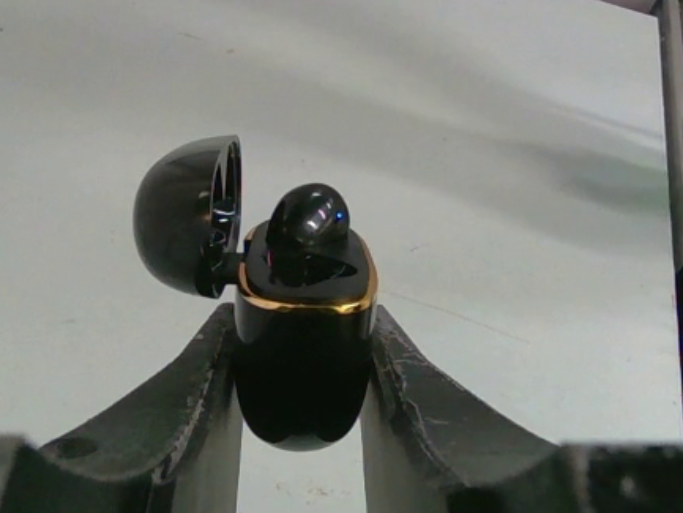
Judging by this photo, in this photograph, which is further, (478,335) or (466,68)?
(466,68)

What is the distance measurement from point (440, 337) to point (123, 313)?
0.597 feet

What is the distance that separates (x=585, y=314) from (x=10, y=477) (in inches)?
17.09

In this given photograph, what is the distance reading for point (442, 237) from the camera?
0.450 meters

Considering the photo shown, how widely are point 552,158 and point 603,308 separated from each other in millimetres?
135

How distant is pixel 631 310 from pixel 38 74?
1.443 ft

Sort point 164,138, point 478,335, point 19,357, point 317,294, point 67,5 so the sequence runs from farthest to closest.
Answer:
point 67,5 > point 164,138 > point 478,335 > point 19,357 > point 317,294

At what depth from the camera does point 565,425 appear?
37.9 cm

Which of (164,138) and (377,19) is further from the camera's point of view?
(377,19)

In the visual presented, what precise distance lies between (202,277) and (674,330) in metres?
0.410

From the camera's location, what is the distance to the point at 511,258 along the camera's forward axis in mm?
451

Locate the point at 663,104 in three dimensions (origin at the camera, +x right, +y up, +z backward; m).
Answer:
(0.279, 0.132, -0.594)

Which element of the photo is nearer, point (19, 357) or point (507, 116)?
point (19, 357)

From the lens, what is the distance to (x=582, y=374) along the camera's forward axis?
403mm

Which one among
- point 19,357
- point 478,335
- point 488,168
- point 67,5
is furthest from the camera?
point 67,5

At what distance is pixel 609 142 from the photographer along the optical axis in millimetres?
543

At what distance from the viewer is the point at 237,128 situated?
0.480 metres

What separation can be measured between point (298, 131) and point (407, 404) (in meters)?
0.415

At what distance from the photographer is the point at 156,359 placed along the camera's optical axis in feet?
1.186

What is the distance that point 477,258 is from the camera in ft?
1.461

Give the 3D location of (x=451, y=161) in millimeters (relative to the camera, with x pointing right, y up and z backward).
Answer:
(80, 69, -497)

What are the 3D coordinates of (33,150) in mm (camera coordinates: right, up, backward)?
(-203, 70, -436)

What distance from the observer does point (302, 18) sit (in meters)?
0.577
